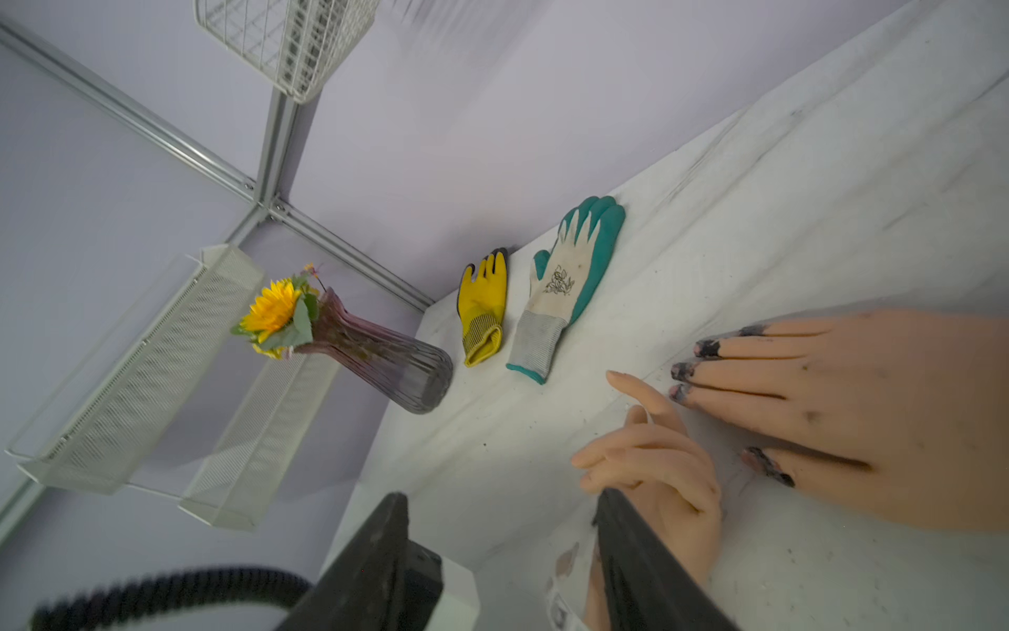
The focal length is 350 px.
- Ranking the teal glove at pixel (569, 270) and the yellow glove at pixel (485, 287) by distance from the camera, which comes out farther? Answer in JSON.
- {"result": "yellow glove"}
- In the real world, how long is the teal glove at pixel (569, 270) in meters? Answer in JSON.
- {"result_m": 0.217}
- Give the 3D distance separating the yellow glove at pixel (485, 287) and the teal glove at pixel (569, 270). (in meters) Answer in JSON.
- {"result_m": 0.188}
